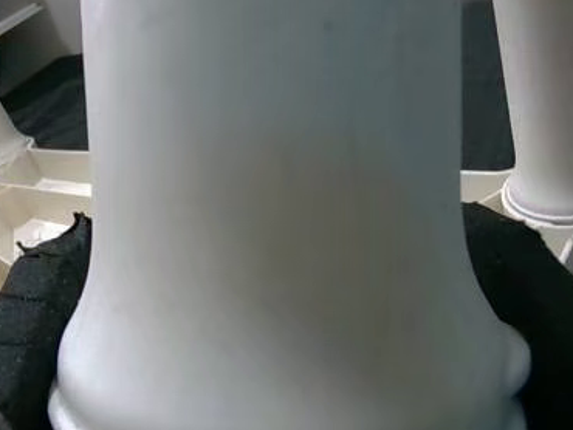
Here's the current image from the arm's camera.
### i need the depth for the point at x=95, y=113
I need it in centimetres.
6.2

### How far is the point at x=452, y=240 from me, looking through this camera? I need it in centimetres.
6.4

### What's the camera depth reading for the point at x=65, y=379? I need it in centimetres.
6.3

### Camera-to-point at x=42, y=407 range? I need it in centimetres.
6.4

